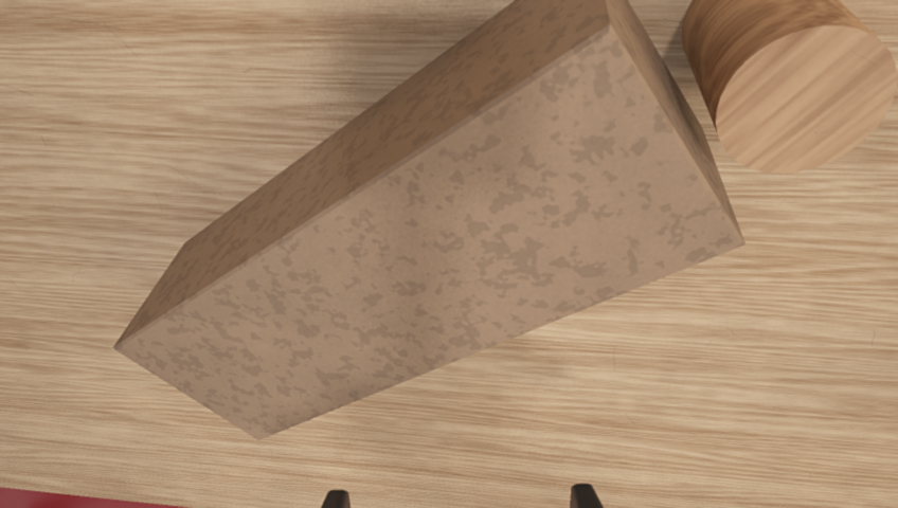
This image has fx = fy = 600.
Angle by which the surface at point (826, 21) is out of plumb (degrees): 2
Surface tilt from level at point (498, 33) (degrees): 90
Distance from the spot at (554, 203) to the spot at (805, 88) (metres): 0.049
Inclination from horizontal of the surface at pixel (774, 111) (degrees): 0
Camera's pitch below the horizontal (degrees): 47
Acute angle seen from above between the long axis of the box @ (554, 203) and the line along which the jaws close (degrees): 37
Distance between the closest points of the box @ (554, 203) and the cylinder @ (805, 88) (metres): 0.005
